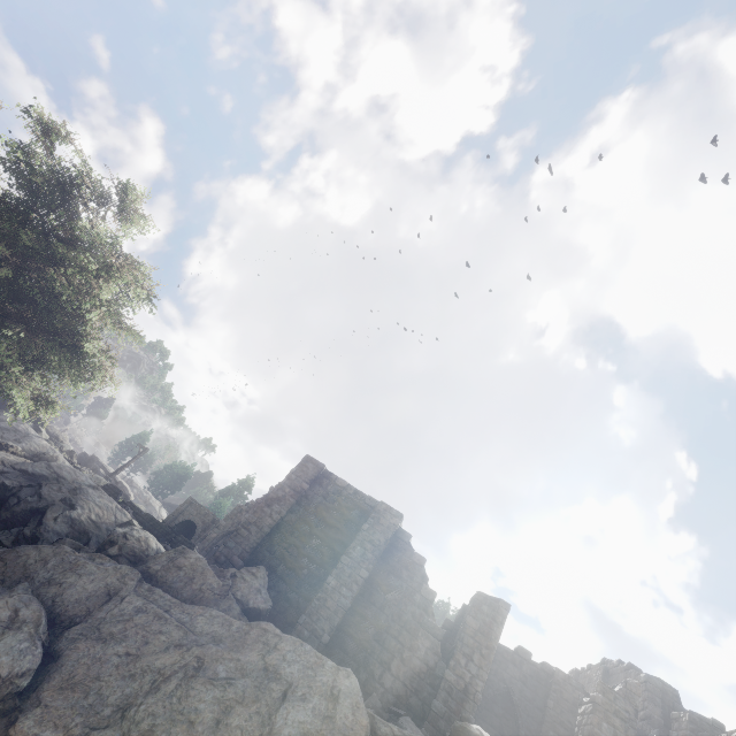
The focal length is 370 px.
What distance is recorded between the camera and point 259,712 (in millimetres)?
8625

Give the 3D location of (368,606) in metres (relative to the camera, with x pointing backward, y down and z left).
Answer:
(-14.80, 9.60, -0.02)

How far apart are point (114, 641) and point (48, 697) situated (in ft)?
5.08

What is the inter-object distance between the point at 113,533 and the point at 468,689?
47.4ft

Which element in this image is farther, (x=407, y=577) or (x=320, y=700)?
(x=407, y=577)

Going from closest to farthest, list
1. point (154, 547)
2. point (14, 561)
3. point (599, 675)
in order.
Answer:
point (14, 561) → point (154, 547) → point (599, 675)

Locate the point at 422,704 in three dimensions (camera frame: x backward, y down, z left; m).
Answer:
(-12.77, 11.68, -1.90)

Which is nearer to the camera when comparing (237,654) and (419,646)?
(237,654)

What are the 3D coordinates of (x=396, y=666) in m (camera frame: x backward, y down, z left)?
(-13.50, 10.95, -1.03)

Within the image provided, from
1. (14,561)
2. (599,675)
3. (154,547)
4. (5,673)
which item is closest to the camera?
(5,673)

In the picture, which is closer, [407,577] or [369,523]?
[407,577]

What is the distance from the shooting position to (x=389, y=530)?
16.7 meters

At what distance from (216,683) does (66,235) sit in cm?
1499

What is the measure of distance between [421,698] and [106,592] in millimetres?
11120

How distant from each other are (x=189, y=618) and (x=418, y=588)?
8.80 metres

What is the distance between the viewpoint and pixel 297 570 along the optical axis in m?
15.7

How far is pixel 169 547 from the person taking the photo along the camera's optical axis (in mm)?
17531

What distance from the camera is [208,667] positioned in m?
9.52

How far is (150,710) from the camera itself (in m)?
8.41

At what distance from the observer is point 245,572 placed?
45.5 ft

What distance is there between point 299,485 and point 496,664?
12656mm

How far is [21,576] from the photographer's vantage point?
38.8ft

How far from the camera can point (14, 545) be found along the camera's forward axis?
14.0 metres
